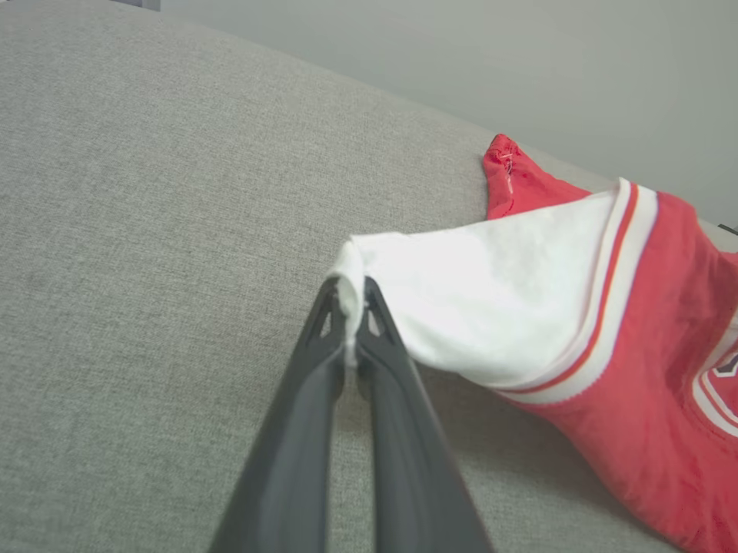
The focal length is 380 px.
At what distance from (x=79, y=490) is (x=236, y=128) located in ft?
0.711

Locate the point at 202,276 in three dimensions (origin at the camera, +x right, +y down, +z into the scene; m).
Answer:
(-0.079, 0.000, 0.172)

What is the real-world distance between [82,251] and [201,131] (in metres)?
0.114

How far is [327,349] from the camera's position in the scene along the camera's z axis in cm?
8.0

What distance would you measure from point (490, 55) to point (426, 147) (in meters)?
0.378

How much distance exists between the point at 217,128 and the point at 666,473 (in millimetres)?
317

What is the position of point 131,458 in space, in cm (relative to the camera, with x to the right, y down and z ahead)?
(-8.4, 6.5, 12.6)

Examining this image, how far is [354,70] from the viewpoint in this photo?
607 millimetres

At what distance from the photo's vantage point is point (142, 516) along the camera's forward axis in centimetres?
12.0

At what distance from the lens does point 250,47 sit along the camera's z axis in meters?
0.347

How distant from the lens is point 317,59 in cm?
59.6

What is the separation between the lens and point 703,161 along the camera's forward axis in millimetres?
708

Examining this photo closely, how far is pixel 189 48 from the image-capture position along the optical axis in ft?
0.978

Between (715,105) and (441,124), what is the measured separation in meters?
0.570

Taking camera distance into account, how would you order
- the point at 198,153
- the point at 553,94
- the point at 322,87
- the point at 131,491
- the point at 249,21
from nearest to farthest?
the point at 131,491 < the point at 198,153 < the point at 322,87 < the point at 249,21 < the point at 553,94

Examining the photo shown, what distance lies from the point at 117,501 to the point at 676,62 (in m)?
0.828

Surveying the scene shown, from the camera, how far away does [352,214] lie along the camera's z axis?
0.233m

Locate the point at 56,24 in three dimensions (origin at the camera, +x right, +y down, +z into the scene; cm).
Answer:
(-25.2, -20.5, 26.5)

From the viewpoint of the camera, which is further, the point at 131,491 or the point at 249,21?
the point at 249,21

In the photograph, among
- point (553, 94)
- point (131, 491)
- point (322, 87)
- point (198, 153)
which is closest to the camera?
point (131, 491)

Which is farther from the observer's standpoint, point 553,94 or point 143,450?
point 553,94

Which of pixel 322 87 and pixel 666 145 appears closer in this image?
pixel 322 87

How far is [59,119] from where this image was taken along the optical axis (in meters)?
0.196
